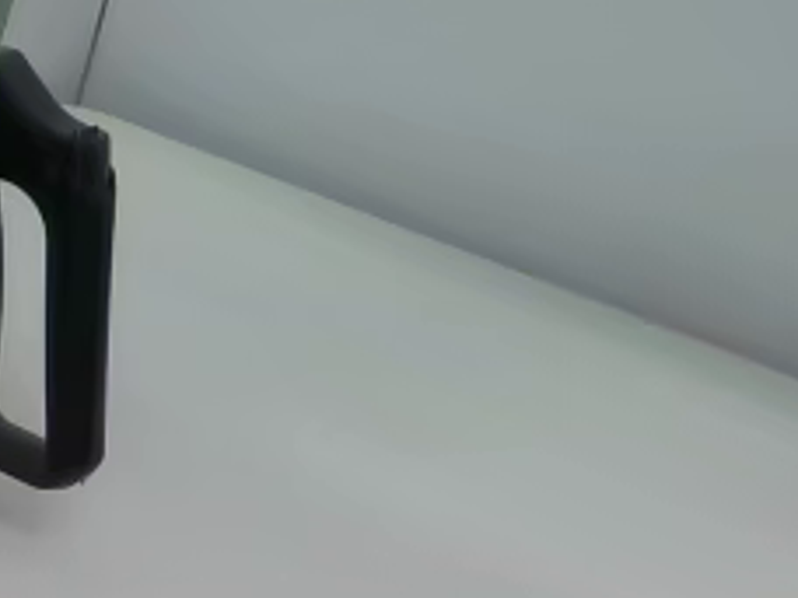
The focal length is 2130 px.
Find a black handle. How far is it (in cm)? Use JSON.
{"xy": [33, 148], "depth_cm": 51.0}
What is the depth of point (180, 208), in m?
0.872
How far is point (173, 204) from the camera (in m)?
0.871
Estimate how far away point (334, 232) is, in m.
0.897
